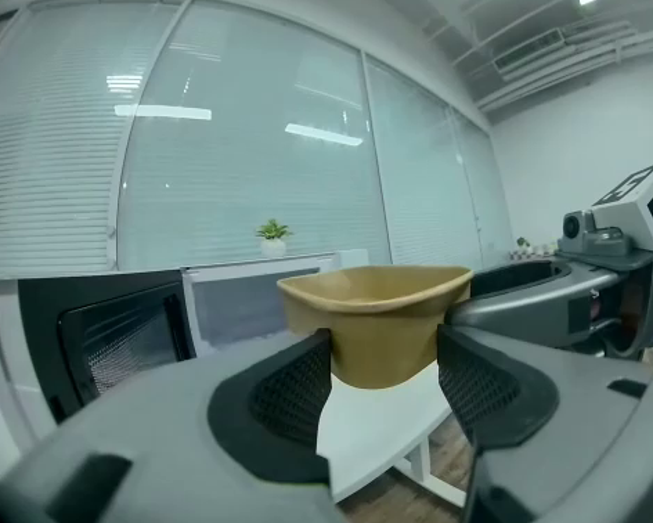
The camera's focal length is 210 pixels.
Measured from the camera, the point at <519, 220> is 179.8 centimeters away.
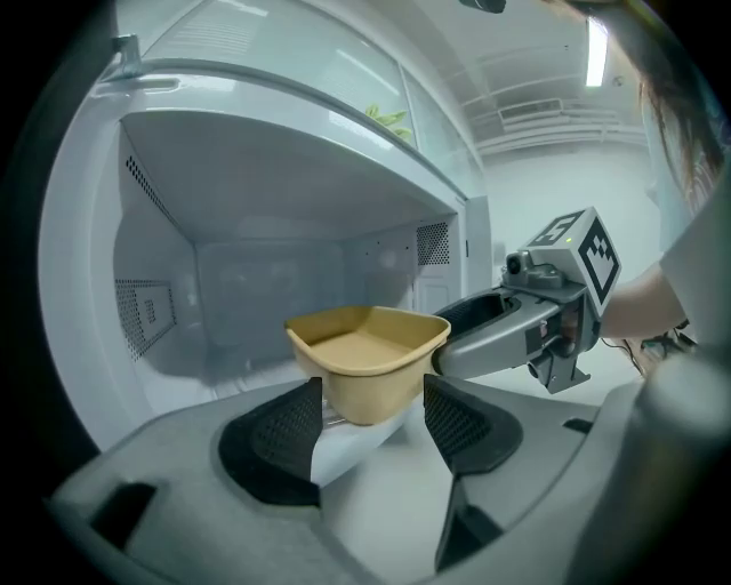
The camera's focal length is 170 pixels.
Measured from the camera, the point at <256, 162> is 7.6 centimeters away.
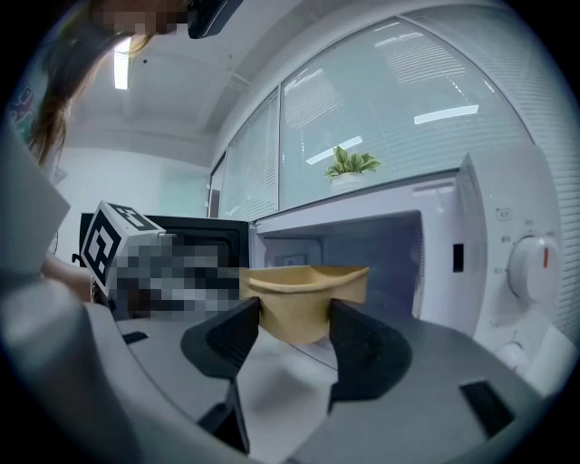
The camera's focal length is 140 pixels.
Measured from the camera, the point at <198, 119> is 182.8 centimeters away.
